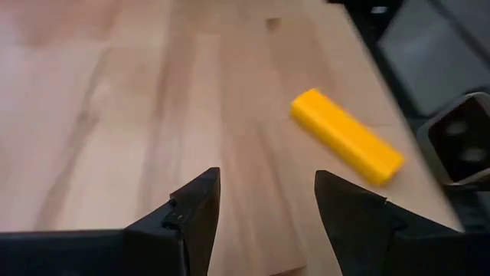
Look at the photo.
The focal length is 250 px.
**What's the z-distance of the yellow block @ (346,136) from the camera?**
~16.1 cm.

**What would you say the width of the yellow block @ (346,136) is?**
~2.6 cm.

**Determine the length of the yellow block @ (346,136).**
~8.0 cm.

